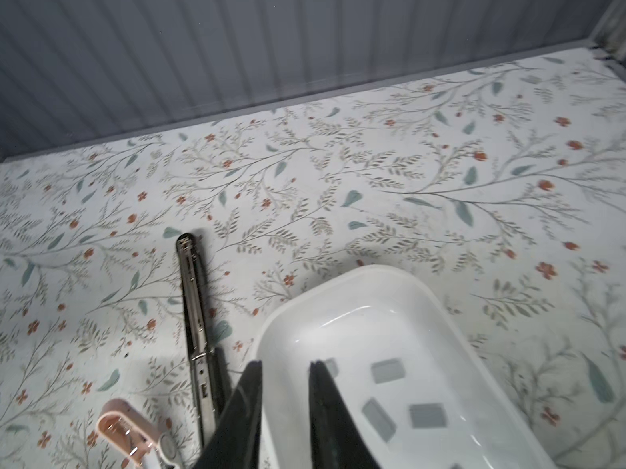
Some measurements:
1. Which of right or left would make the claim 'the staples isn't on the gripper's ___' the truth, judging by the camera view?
left
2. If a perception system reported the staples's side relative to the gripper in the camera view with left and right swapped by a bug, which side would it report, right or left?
left
